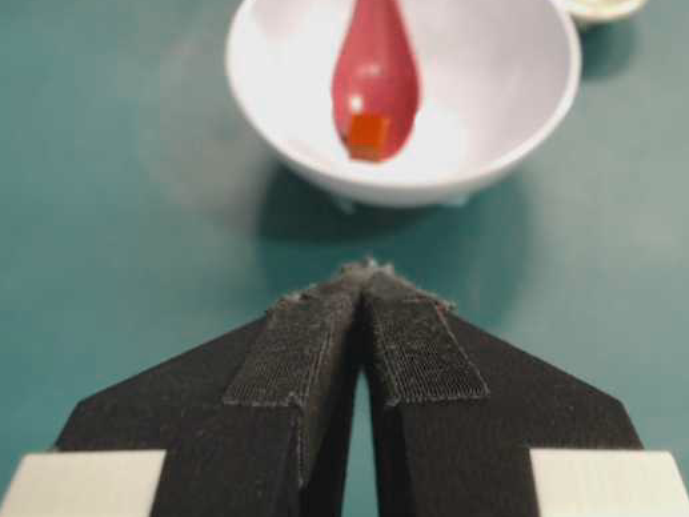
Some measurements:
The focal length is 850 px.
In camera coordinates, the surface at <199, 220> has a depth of 39.9cm.
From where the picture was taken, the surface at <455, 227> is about 39.5cm away.
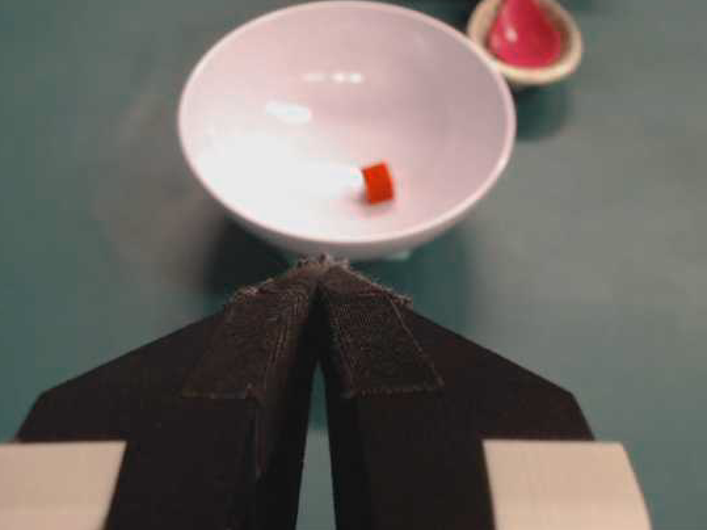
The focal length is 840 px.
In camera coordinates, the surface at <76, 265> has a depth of 40.3cm.
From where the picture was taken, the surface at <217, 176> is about 37.1cm away.
